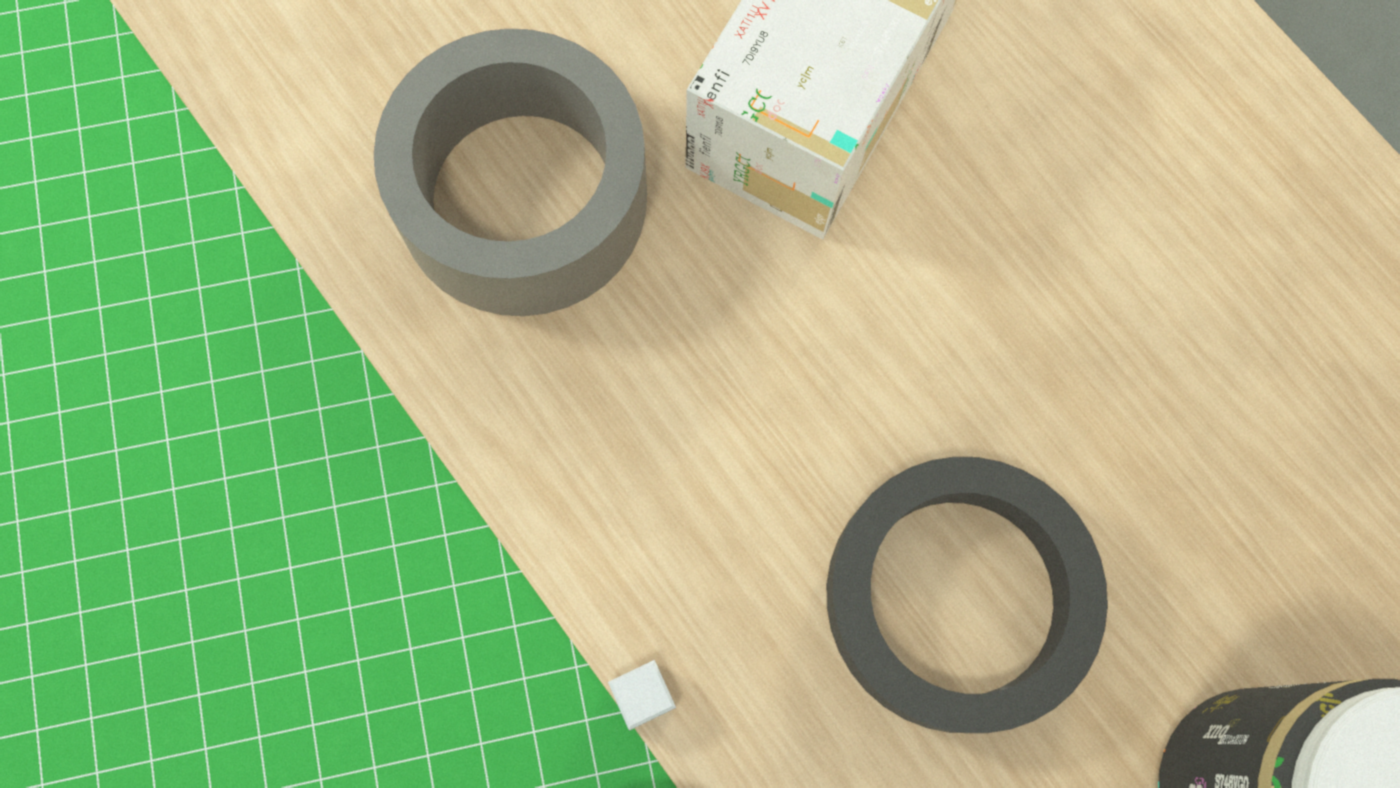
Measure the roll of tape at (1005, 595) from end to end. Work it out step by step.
Physical span ≈ 10.7 cm
Edge pixels: (826, 590), (1107, 598)
Apparent span = √((1107 − 826)² + (598 − 590)²) = 281 px
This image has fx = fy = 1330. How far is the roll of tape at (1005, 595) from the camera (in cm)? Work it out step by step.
Depth = focal length × physical span / apparent span = 1330 × 10.7 / 281 = 50.6 cm
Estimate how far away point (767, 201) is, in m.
0.556
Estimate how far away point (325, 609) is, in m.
0.522
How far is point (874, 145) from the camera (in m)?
0.564
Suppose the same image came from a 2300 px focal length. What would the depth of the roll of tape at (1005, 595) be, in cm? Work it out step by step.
Depth = focal length × physical span / apparent span = 2300 × 10.7 / 281 = 87.6 cm
